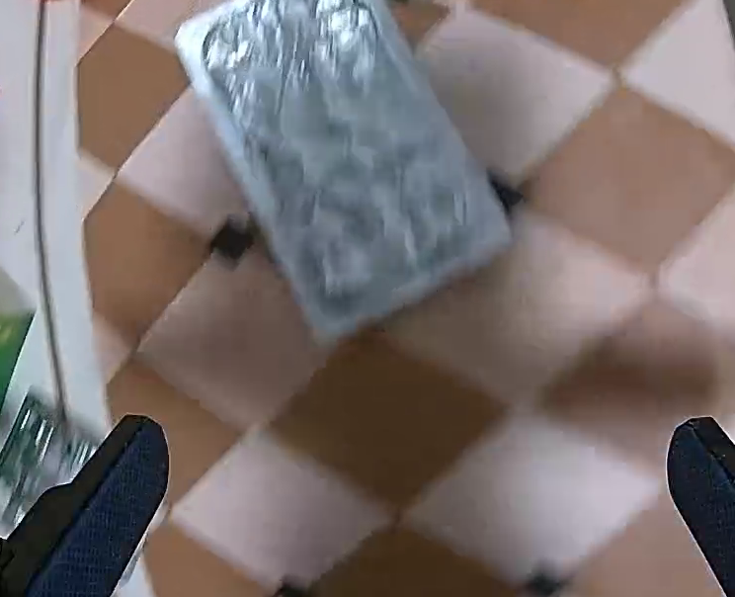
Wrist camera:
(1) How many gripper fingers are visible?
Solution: Two
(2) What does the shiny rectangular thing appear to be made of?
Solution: It looks like crinkly plastic or foil wrapping.
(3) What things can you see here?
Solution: A shiny silvery pack, a checkered surface, two gripper fingers, and some partly visible items at the left
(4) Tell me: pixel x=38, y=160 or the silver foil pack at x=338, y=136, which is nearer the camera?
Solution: silver foil pack at x=338, y=136
